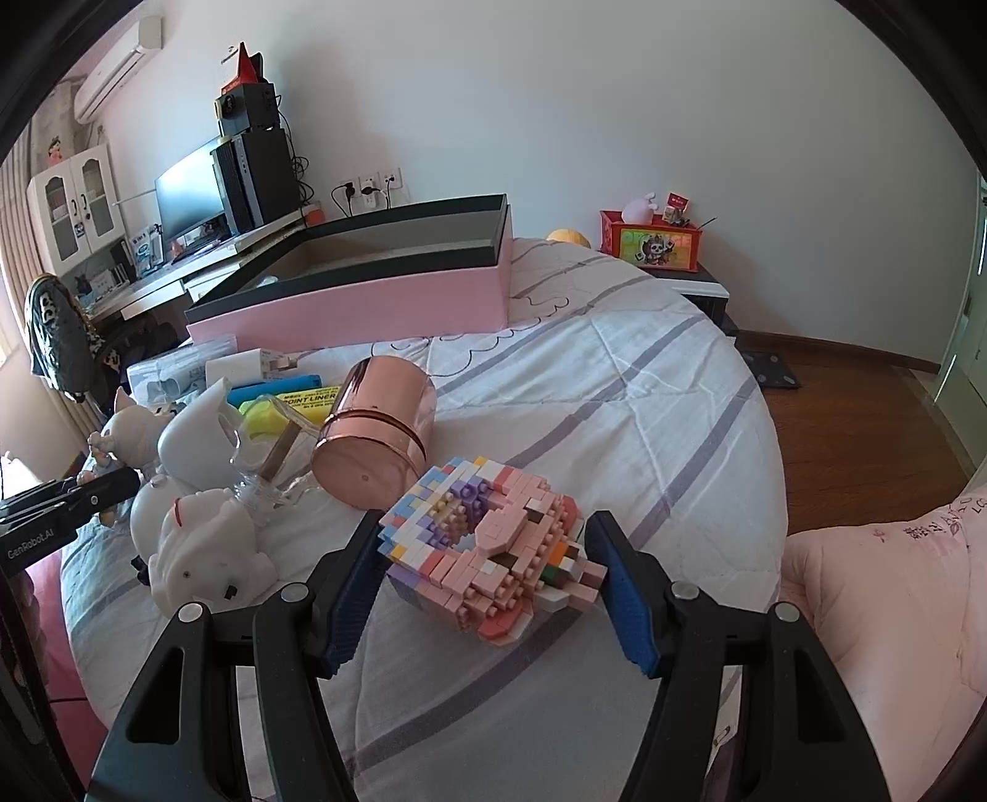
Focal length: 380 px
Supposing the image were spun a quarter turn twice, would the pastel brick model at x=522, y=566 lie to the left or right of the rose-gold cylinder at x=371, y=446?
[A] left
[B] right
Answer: A
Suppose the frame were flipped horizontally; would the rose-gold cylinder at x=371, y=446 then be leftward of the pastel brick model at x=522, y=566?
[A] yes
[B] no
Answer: B
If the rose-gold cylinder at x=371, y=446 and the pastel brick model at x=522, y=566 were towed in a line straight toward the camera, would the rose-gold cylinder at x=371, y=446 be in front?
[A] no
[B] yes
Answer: A
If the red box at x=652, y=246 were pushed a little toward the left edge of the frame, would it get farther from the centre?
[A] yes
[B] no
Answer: B
